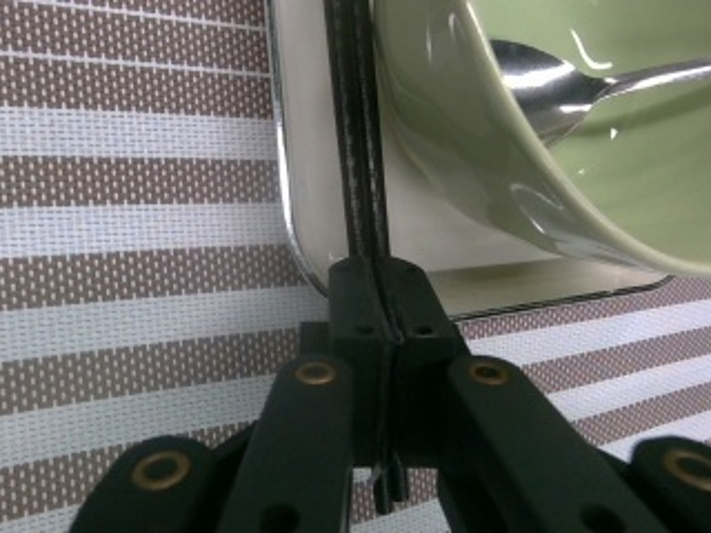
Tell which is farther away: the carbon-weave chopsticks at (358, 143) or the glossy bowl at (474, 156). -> The carbon-weave chopsticks is more distant.
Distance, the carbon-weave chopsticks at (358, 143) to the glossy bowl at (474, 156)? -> They're about 1.2 inches apart.
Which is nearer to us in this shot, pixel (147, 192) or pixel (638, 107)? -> Going with pixel (147, 192).
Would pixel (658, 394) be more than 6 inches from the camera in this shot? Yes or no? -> Yes
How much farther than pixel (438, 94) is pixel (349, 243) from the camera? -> Pixel (349, 243) sits 1.0 inches further back.
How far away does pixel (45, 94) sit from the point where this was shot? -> Depth: 4.1 inches.
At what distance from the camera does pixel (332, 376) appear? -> Close to 2.8 inches.
